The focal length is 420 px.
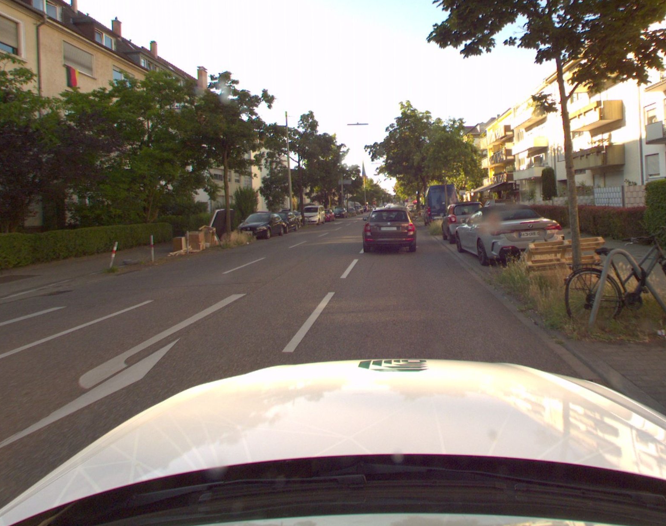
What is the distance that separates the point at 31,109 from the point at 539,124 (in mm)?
37632

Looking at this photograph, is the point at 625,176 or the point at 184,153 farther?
the point at 625,176

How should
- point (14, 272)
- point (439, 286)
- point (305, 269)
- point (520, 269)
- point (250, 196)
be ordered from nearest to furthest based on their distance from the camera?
point (520, 269), point (439, 286), point (305, 269), point (14, 272), point (250, 196)

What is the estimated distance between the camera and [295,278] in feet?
30.5

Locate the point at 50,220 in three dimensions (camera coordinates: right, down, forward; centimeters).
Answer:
(-1372, -224, 2249)

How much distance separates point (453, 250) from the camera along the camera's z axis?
13291mm

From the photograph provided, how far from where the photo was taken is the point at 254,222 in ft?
79.6

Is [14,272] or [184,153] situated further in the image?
[184,153]

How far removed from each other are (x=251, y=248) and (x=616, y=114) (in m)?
22.6

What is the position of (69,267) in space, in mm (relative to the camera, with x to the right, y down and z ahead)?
(-8308, 18, 14783)

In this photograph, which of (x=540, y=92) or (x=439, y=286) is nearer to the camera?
(x=540, y=92)

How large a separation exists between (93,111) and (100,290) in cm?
836

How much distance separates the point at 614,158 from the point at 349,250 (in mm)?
19693

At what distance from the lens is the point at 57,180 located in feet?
46.9

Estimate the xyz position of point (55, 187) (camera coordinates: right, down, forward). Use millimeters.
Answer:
(-8353, -2383, 13771)

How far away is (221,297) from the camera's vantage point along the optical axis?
785cm

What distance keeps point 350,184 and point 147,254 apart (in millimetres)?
46022

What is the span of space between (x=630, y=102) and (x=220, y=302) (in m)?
26.1

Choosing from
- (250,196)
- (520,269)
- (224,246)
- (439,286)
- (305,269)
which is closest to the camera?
(520,269)

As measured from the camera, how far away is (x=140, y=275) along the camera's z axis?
41.0 ft

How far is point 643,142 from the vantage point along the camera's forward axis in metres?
20.9

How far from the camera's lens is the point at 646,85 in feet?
17.9

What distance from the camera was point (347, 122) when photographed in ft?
102
